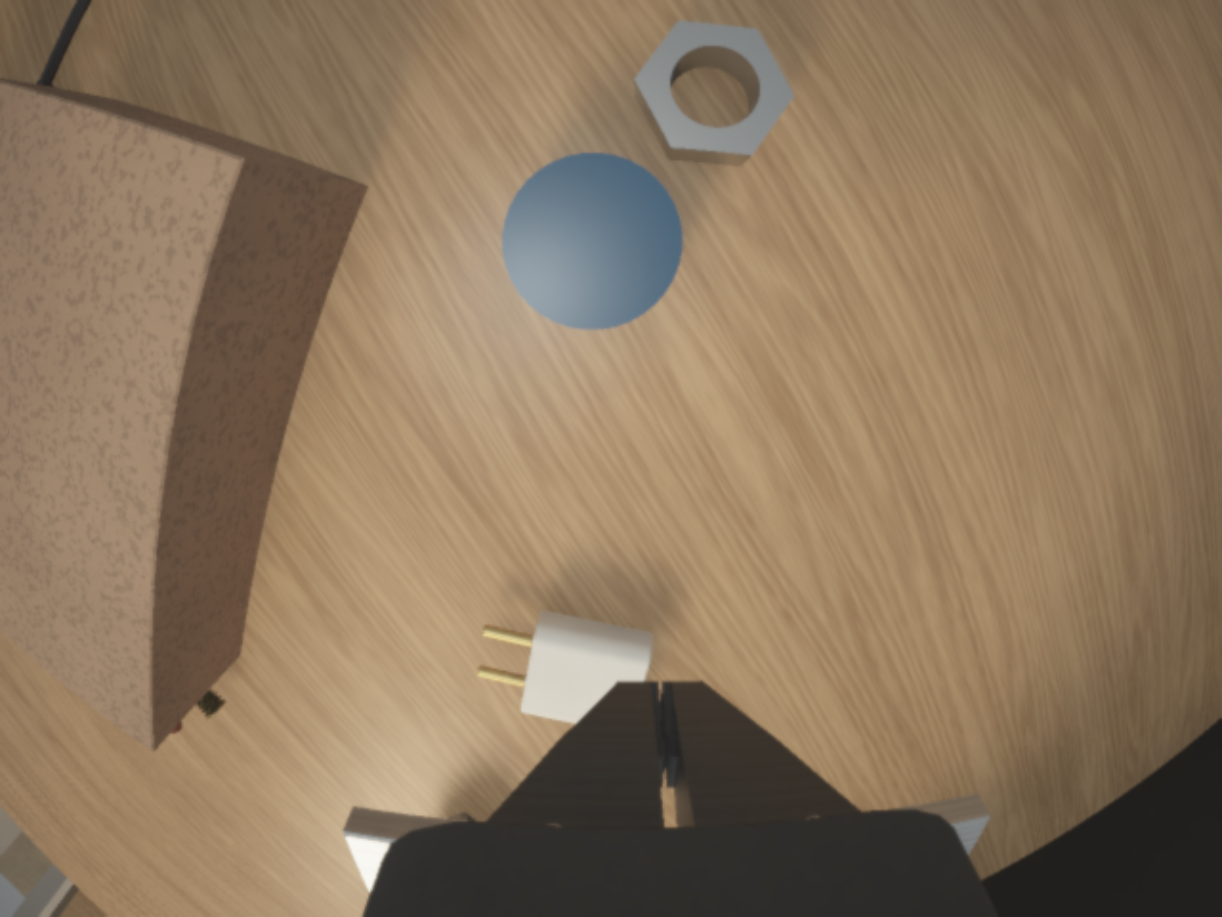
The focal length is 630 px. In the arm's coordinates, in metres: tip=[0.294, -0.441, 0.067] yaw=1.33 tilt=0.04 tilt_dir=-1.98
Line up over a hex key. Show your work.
Hex key: pixel (63, 42)
Spot straight below the gripper: (653, 524)
Gap right in the image ≈ -0.256 m
Gap up in the image ≈ 0.207 m
Image right, in the arm's axes = (cos(yaw), sin(yaw)) = (cos(1.33), sin(1.33)) = (0.238, 0.971)
Image up, in the arm's axes = (-sin(yaw), cos(yaw)) = (-0.971, 0.238)
Move = gap right × image right + gap up × image up = -0.256 × (0.238, 0.971) + 0.207 × (-0.971, 0.238) = (-0.262, -0.199) m
Target = tip + move = (0.294, -0.441) + (-0.262, -0.199) = (0.032, -0.640) m
Distance to move = √((-0.262)² + (-0.199)²) = 0.329 m
Lined up before moving (within 0.02 m)? 0.329 ≥ 0.02, so no
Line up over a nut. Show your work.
Nut: pixel (722, 56)
Spot straight below the gripper: (653, 524)
Gap right in the image ≈ 0.016 m
Gap up in the image ≈ 0.147 m
Image right, in the arm's axes = (cos(yaw), sin(yaw)) = (cos(1.33), sin(1.33)) = (0.238, 0.971)
Image up, in the arm's axes = (-sin(yaw), cos(yaw)) = (-0.971, 0.238)
Move = gap right × image right + gap up × image up = 0.016 × (0.238, 0.971) + 0.147 × (-0.971, 0.238) = (-0.139, 0.051) m
Target = tip + move = (0.294, -0.441) + (-0.139, 0.051) = (0.155, -0.390) m
Distance to move = √((-0.139)² + 0.051²) = 0.148 m
Lined up before moving (within 0.02 m)? 0.148 ≥ 0.02, so no
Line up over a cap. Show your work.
Cap: pixel (592, 241)
Spot straight below the gripper: (653, 524)
Gap right in the image ≈ -0.019 m
Gap up in the image ≈ 0.090 m
Image right, in the arm's axes = (cos(yaw), sin(yaw)) = (cos(1.33), sin(1.33)) = (0.238, 0.971)
Image up, in the arm's axes = (-sin(yaw), cos(yaw)) = (-0.971, 0.238)
Move = gap right × image right + gap up × image up = -0.019 × (0.238, 0.971) + 0.090 × (-0.971, 0.238) = (-0.092, 0.003) m
Target = tip + move = (0.294, -0.441) + (-0.092, 0.003) = (0.202, -0.438) m
Distance to move = √((-0.092)² + 0.003²) = 0.092 m
Lined up before moving (within 0.02 m)? 0.092 ≥ 0.02, so no
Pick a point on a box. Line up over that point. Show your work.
Box: pixel (146, 386)
Spot straight below the gripper: (653, 524)
Gap right in the image ≈ -0.130 m
Gap up in the image ≈ 0.061 m
Image right, in the arm's axes = (cos(yaw), sin(yaw)) = (cos(1.33), sin(1.33)) = (0.238, 0.971)
Image up, in the arm's axes = (-sin(yaw), cos(yaw)) = (-0.971, 0.238)
Move = gap right × image right + gap up × image up = -0.130 × (0.238, 0.971) + 0.061 × (-0.971, 0.238) = (-0.090, -0.112) m
Target = tip + move = (0.294, -0.441) + (-0.090, -0.112) = (0.204, -0.553) m
Distance to move = √((-0.090)² + (-0.112)²) = 0.144 m
Lined up before moving (within 0.02 m)? 0.144 ≥ 0.02, so no
